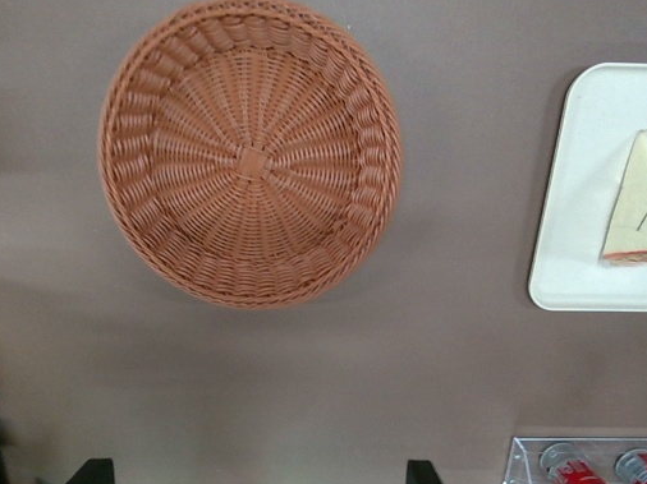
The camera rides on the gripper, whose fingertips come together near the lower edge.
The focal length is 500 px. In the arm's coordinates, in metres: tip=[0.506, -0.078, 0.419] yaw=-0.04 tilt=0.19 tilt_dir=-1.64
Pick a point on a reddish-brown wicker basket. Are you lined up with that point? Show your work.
Reddish-brown wicker basket: at (251, 137)
Where the gripper would land: (289, 229)
Error right in the picture ≈ -0.038 m
Error up in the picture ≈ 0.097 m
Picture right, in the arm's axes = (cos(yaw), sin(yaw)) = (cos(-0.04), sin(-0.04)) = (0.999, -0.040)
Picture up, in the arm's axes = (-sin(yaw), cos(yaw)) = (0.040, 0.999)
Move = error right * picture right + error up * picture up = -0.038 * (0.999, -0.040) + 0.097 * (0.040, 0.999) = (-0.034, 0.098) m
Target = tip + move = (0.506, -0.078) + (-0.034, 0.098) = (0.472, 0.020) m
Length of the move = sqrt((-0.034)^2 + 0.098^2) = 0.104 m
Lined up (within 0.02 m)? 0.104 >= 0.02, so no
